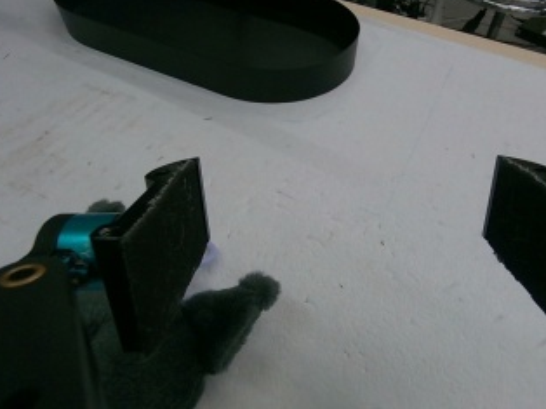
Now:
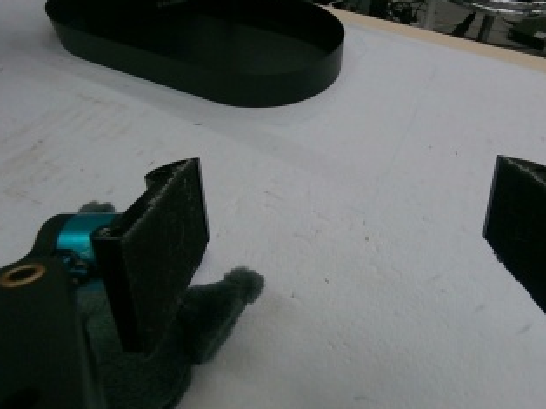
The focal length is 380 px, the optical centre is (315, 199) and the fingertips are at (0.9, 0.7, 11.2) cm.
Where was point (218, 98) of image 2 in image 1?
[229, 92]
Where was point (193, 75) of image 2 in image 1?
[204, 68]
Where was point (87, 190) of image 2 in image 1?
[95, 185]
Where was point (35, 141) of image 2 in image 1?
[41, 132]
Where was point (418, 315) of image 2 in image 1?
[435, 325]
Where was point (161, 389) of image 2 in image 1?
[174, 401]
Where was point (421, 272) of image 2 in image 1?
[438, 279]
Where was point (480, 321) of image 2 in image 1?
[499, 332]
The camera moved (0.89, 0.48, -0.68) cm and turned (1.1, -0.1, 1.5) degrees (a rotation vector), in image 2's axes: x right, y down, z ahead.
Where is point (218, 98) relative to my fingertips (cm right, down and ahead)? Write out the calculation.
In image 1: (229, 92)
Lens distortion: small
Without the rotation = (229, 92) rotated by (-1.1, 0.1, -1.5) degrees = (227, 102)
Shift in x = 227 - 218 = 9 px, too small to triangulate
Estimated depth ≈ 30.5 cm
Right of the camera = (x - centre x) × depth / focal length = (218 - 315) × 30.5 / 380 = -7.8 cm
Down from the camera = (y - centre y) × depth / focal length = (98 - 199) × 30.5 / 380 = -8.1 cm
Offset = (right, down, depth) - fingertips = (-7.8, -8.1, 30.5) - (0.9, 0.7, 11.2) = (-8.7, -8.8, 19.3) cm
Between the fingers? no
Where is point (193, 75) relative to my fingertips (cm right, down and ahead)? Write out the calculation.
In image 1: (204, 68)
Lens distortion: small
Without the rotation = (204, 68) rotated by (-1.1, 0.1, -1.5) degrees = (202, 79)
Shift in x = 202 - 193 = 9 px, too small to triangulate
Estimated depth ≈ 29.9 cm
Right of the camera = (x - centre x) × depth / focal length = (193 - 315) × 29.9 / 380 = -9.6 cm
Down from the camera = (y - centre y) × depth / focal length = (75 - 199) × 29.9 / 380 = -9.8 cm
Offset = (right, down, depth) - fingertips = (-9.6, -9.8, 29.9) - (0.9, 0.7, 11.2) = (-10.5, -10.5, 18.7) cm
Between the fingers? no
